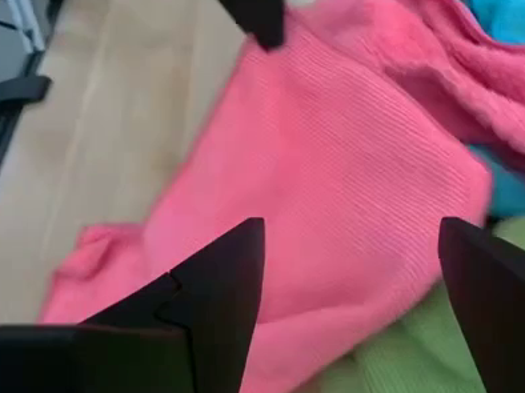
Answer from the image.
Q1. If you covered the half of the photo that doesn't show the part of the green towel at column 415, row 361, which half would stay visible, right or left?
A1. right

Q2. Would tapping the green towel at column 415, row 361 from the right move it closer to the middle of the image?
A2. yes

